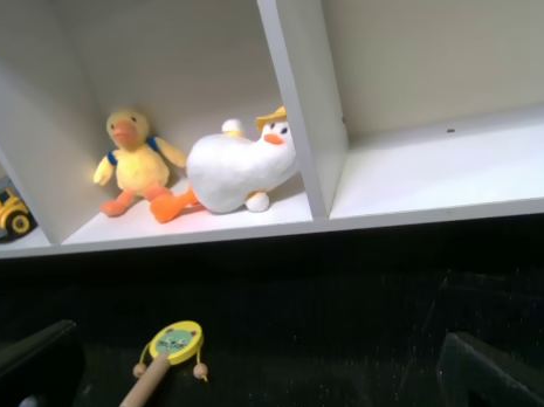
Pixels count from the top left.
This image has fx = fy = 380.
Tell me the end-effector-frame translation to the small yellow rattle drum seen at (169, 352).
left: 0.088 meters, down: 0.192 meters, forward: 0.163 meters

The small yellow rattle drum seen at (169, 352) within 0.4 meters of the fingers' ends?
yes

